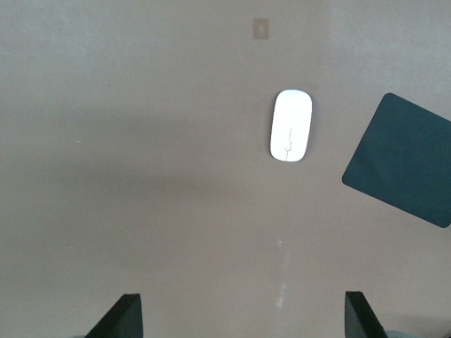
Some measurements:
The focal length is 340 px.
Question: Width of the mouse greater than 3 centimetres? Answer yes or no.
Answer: Yes

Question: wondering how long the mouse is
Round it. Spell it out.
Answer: Eleven centimetres

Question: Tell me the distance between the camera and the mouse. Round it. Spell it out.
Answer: Fifty-three centimetres

